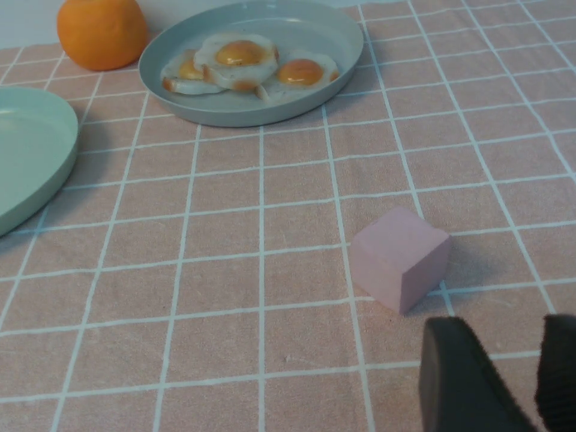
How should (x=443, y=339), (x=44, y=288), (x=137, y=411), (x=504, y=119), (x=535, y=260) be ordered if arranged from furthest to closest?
(x=504, y=119) → (x=44, y=288) → (x=535, y=260) → (x=137, y=411) → (x=443, y=339)

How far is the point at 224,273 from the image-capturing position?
0.30m

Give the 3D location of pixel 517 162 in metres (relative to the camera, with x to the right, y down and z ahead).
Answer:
(0.145, -0.033, 0.346)

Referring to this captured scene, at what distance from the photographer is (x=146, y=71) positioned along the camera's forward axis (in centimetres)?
45.4

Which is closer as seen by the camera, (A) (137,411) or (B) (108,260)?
(A) (137,411)

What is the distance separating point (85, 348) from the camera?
277 millimetres

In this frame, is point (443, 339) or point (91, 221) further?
point (91, 221)

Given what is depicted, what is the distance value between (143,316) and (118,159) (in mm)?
150

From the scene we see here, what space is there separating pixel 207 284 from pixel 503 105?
24.8cm

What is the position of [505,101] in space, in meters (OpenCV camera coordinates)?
(0.157, -0.083, 0.398)

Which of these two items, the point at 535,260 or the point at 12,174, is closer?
the point at 535,260

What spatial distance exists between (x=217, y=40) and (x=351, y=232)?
0.24 meters

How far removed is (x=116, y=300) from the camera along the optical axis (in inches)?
11.72

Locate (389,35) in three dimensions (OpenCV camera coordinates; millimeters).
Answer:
(90, -160, 488)

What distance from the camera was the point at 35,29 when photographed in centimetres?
53.8

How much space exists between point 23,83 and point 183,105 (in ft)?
0.56

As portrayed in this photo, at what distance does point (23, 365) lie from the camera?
0.899 feet

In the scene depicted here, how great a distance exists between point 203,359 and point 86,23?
1.074 feet

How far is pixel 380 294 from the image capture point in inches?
10.64

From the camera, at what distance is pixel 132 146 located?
15.94 inches

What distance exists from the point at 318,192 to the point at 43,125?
23.2 centimetres

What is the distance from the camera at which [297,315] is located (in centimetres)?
27.7

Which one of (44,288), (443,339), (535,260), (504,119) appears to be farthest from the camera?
(504,119)
